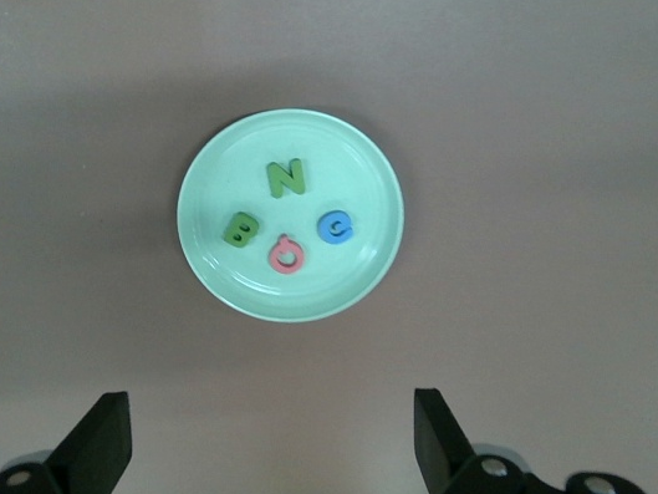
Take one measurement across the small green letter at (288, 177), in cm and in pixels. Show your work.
Actual span ≈ 3.1 cm
Endpoints: (268, 181), (303, 175)
Span in the image = √((303 − 268)² + (181 − 175)²) = 36 px
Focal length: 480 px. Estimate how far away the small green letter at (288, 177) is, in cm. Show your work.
Distance from the camera = focal length × actual span / span in the image = 480 × 3.1 / 36 = 41.3 cm
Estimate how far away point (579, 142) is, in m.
0.43
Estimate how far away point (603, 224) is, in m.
0.46
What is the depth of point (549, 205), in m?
0.45
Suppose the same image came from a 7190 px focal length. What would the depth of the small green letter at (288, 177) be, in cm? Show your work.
Distance from the camera = focal length × actual span / span in the image = 7190 × 3.1 / 36 = 619.1 cm
